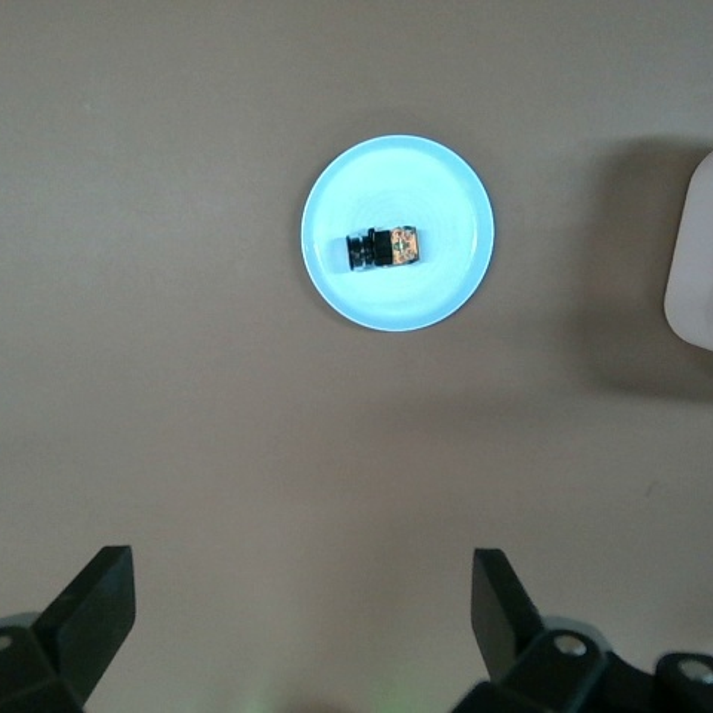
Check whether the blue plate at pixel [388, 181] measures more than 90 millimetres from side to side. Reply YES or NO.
YES
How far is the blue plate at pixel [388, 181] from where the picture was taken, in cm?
roughly 56 centimetres
